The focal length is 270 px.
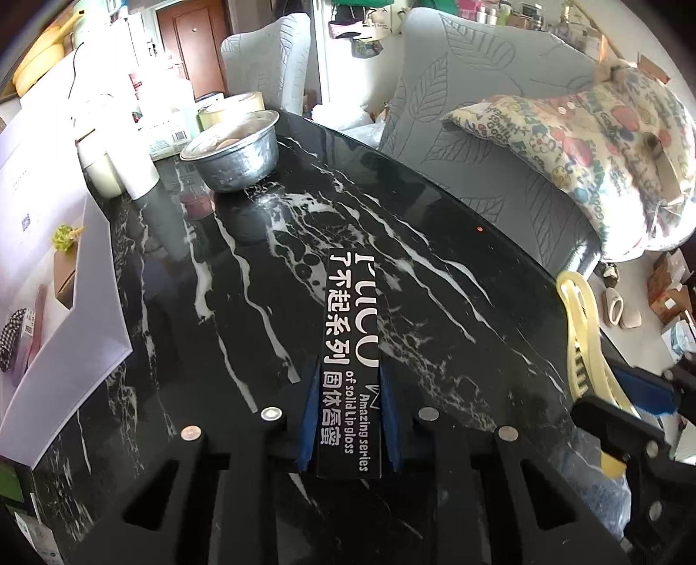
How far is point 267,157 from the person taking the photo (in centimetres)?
20.6

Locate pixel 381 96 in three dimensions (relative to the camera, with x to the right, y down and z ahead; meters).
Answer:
(0.274, -1.565, 1.679)

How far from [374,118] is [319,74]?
1.785 ft

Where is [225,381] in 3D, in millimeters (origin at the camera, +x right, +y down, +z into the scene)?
(-66, 47, 128)

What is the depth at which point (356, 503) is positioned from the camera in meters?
0.093

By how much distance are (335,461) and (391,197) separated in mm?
189

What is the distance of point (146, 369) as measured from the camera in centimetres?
13.1

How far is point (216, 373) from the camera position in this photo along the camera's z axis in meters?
0.131

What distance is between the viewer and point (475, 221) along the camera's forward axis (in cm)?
18.8

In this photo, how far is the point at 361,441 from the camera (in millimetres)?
91

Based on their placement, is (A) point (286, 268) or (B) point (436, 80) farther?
(B) point (436, 80)

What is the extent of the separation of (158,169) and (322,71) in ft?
5.580

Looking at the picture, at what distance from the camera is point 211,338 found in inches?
5.61

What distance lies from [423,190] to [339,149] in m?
0.110

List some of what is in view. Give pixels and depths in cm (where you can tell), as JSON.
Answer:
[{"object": "patterned cushion", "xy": [600, 148]}, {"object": "white box", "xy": [48, 278]}, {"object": "clip", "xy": [583, 330]}, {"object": "black marble table", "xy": [261, 304], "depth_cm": 15.4}, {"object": "metal bowl", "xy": [233, 152], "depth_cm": 17.6}, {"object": "long black lip gloss box", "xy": [350, 343], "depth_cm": 11.6}]

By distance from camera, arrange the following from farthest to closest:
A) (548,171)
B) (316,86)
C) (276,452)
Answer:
(316,86)
(548,171)
(276,452)

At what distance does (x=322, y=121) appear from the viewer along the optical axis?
5.031 feet
